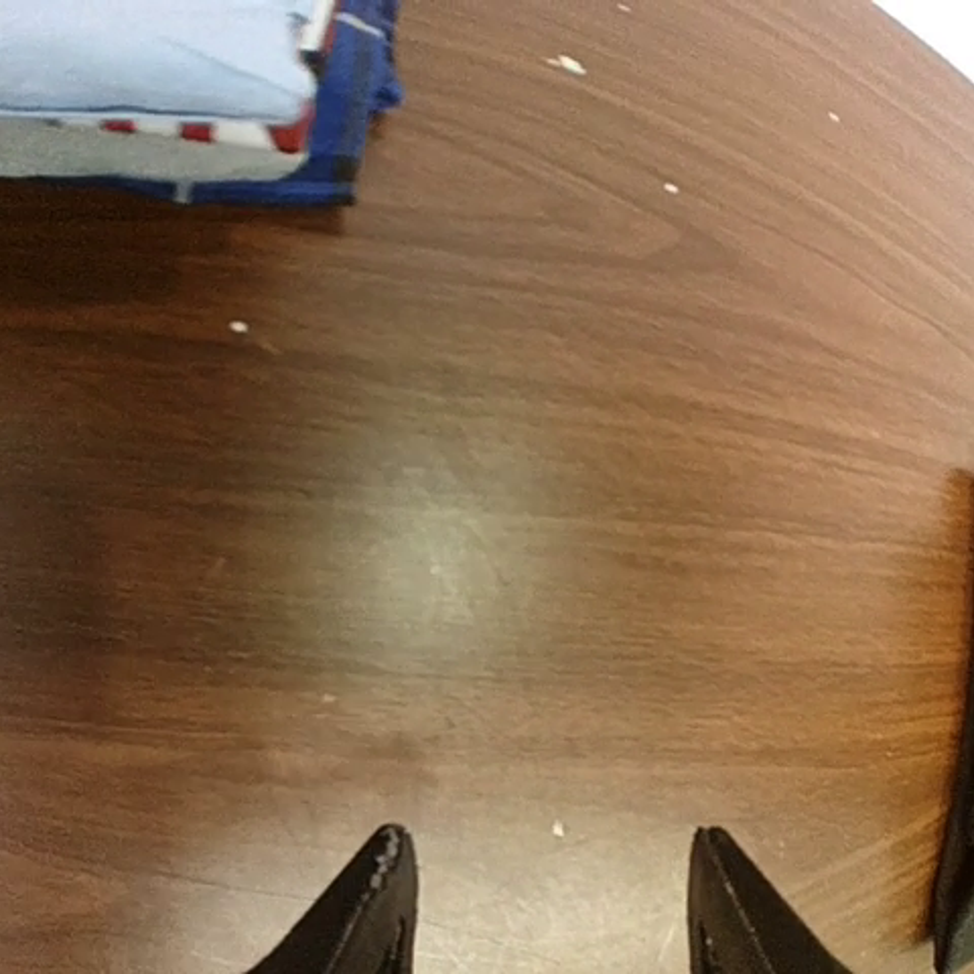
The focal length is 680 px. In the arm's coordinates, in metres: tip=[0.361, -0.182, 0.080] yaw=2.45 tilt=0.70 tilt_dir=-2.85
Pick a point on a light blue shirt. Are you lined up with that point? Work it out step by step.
Light blue shirt: at (84, 49)
Where the gripper would land if lowered straight down: (426, 760)
Offset right in the image: about -0.077 m
Offset up in the image: about 0.107 m
Image right, in the arm's axes = (cos(yaw), sin(yaw)) = (cos(2.45), sin(2.45)) = (-0.770, 0.638)
Image up, in the arm's axes = (-sin(yaw), cos(yaw)) = (-0.638, -0.770)
Move = offset right * image right + offset up * image up = -0.077 * (-0.770, 0.638) + 0.107 * (-0.638, -0.770) = (-0.009, -0.132) m
Target = tip + move = (0.361, -0.182) + (-0.009, -0.132) = (0.352, -0.314) m
Length of the move = sqrt((-0.009)^2 + (-0.132)^2) = 0.132 m
Lined up (within 0.02 m)? 0.132 >= 0.02, so no
